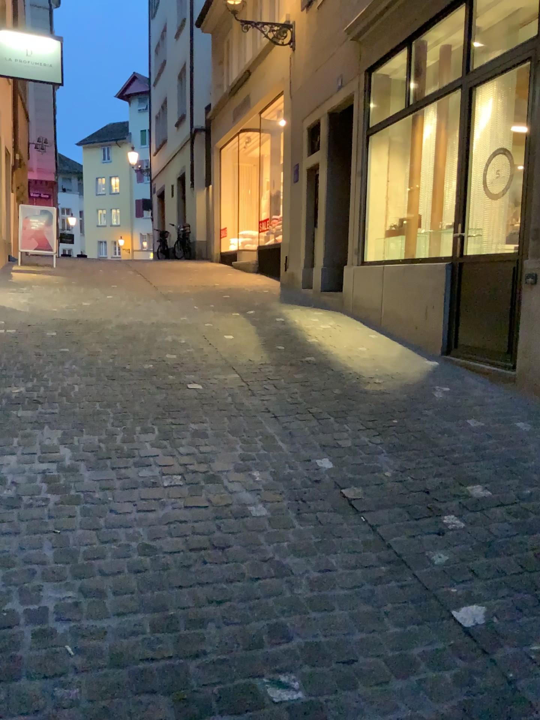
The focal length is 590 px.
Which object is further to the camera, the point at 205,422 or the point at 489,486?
the point at 205,422

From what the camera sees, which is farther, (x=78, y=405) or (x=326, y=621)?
(x=78, y=405)

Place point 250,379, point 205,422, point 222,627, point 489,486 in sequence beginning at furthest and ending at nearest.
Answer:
point 250,379 → point 205,422 → point 489,486 → point 222,627

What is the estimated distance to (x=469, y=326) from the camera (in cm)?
489

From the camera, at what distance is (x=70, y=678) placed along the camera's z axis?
1596 mm

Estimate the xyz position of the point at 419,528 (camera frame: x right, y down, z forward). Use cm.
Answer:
(64, 75, 254)

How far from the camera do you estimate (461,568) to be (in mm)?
2266

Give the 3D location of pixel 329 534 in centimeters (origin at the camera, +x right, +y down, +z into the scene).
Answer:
(25, 75, 245)

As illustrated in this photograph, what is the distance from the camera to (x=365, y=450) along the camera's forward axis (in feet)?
10.9

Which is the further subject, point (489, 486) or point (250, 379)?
point (250, 379)

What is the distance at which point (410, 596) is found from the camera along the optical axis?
2.09 m

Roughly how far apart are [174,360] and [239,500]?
2.44 metres

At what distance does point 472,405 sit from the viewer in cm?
406

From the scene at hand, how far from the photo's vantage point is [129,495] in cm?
262

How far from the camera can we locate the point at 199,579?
2.06 metres

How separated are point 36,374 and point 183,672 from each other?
10.1ft

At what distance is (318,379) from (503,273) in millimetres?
1646

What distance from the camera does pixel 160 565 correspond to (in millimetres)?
2121

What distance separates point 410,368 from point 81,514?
3219 millimetres

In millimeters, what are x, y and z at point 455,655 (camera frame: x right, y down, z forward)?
(572, 928, 1821)

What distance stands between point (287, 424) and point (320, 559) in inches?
55.5

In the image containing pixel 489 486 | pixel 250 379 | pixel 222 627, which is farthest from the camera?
pixel 250 379

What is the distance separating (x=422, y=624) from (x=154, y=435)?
1799 mm
